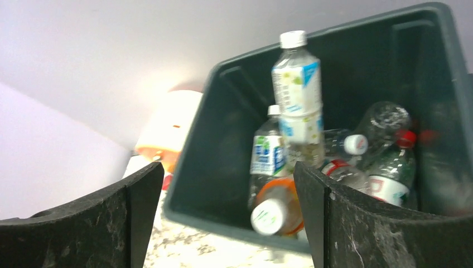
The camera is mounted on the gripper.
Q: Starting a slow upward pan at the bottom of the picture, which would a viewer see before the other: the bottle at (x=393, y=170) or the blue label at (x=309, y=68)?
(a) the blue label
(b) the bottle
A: (b)
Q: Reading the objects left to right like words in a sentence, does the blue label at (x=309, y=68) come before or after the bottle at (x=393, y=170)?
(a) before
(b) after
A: (a)
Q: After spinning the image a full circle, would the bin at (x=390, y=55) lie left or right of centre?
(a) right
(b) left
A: (a)
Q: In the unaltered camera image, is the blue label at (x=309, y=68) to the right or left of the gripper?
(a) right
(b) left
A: (a)
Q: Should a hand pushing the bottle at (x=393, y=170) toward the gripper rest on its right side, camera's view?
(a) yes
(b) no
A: (a)
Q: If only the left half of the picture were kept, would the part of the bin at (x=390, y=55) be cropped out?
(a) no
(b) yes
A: (b)
